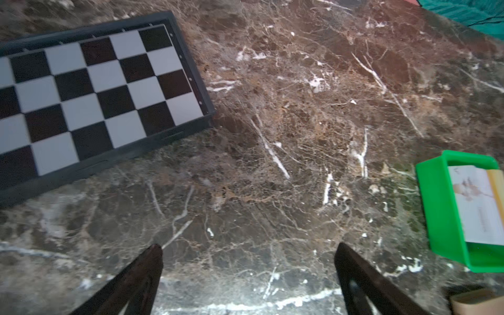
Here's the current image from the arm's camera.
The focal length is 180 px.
Along the gripper's pointing direction, would the green tray at pixel [431, 167] lie beyond a 9 centimetres advance? Answer yes or no.
Yes.
Sideways move to line up with the green tray at pixel [431, 167], please. Use cm.
25.2 centimetres right.
